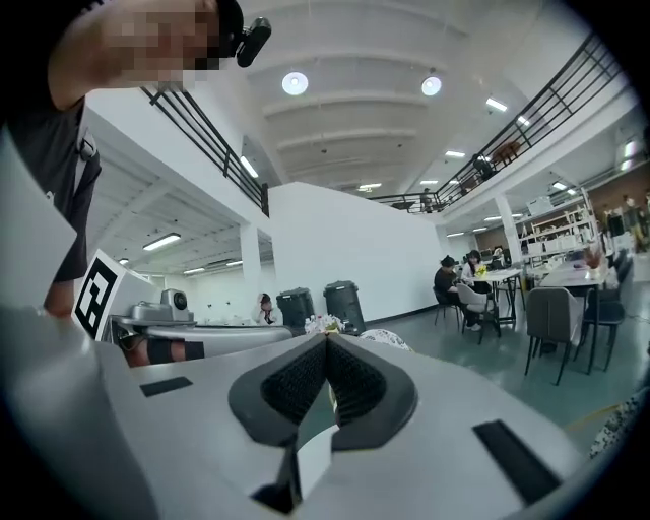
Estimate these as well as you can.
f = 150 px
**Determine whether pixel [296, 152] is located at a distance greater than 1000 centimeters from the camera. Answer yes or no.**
No.

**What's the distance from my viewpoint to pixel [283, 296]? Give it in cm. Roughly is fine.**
240 centimeters.

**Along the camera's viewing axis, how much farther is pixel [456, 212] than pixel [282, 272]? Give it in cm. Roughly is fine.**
95 centimeters.

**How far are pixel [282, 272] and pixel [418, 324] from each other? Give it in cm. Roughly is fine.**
292 centimeters.

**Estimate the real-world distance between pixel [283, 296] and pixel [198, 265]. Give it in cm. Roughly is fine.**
471 centimeters.

